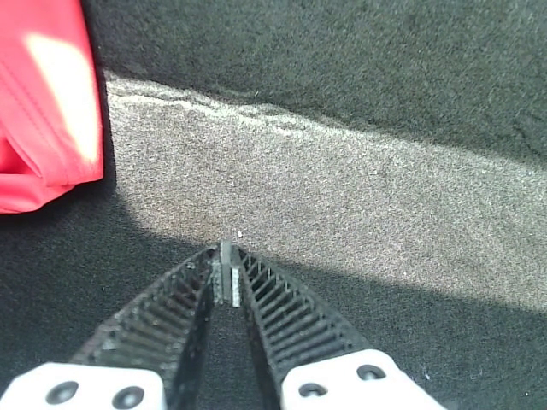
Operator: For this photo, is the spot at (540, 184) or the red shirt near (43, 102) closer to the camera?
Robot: The red shirt near (43, 102), I think.
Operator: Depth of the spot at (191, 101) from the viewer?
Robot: 196 mm.
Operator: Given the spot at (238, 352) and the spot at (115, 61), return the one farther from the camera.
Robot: The spot at (238, 352), by depth.
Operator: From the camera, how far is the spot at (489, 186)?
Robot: Its depth is about 207 mm.
